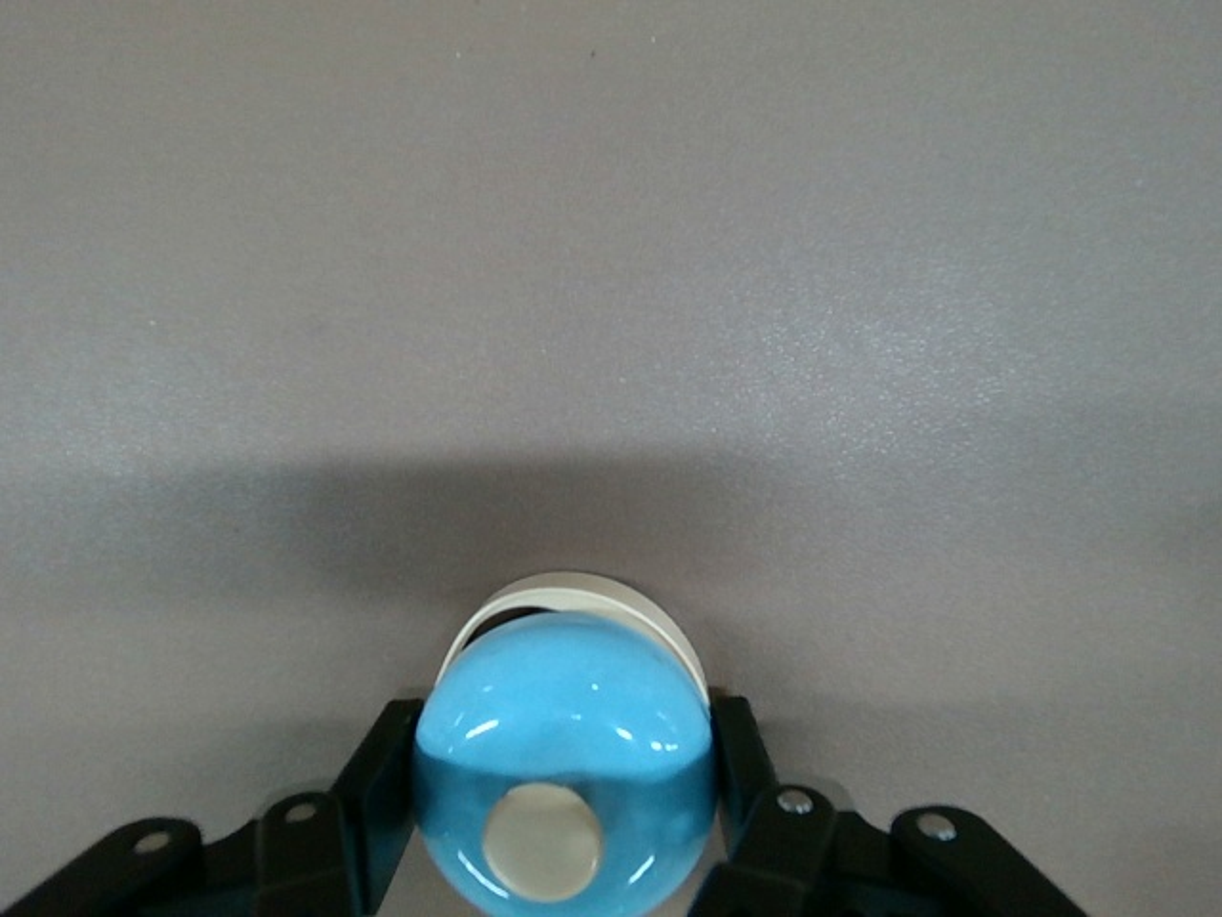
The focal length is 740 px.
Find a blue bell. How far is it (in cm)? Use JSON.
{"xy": [564, 793], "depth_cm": 11.4}
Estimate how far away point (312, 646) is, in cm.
16.0
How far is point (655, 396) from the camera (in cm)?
15.5
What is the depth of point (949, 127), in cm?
15.0
